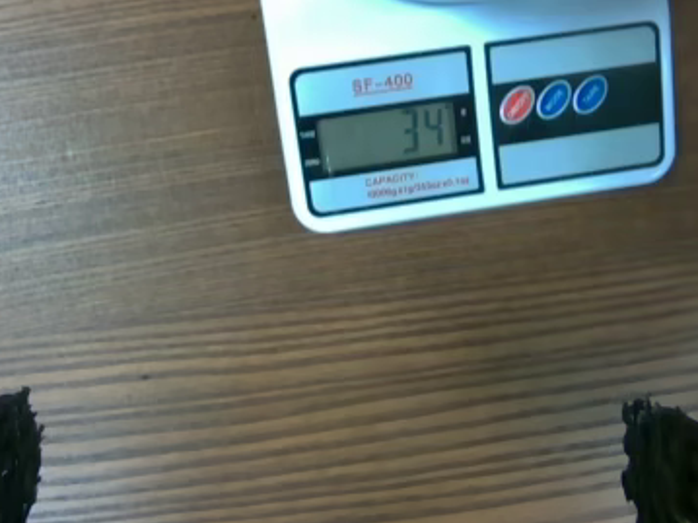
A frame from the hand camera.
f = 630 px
What's the left-right separation from the fingertips to the white scale near (485, 104)?
(A) right by 2.1 in (B) left by 2.1 in
=> (A)
What's the left-right separation from the fingertips to the button near (592, 90)?
(A) right by 3.7 in (B) left by 3.7 in
=> (A)
how far in front of the tool tip is the button near (592, 90), along the approach
(A) 2.0 in (B) 6.5 in (C) 3.6 in
=> (B)
Tell me the along-axis distance from the gripper's tips to the white scale near (485, 104).
(A) 6.3 in (B) 4.1 in
=> (A)
